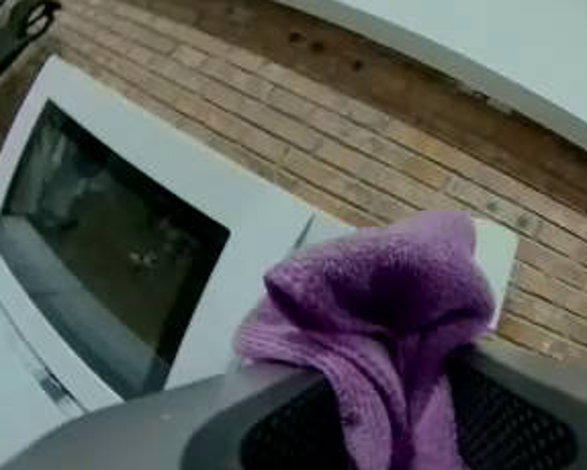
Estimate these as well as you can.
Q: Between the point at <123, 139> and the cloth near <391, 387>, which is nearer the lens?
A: The cloth near <391, 387>
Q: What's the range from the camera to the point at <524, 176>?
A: 56.4 centimeters
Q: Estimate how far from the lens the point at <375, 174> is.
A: 66.3 centimeters
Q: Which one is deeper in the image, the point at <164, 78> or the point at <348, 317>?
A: The point at <164, 78>
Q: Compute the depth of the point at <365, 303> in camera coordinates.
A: 9.8 centimeters
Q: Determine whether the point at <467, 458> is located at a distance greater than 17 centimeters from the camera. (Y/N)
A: N
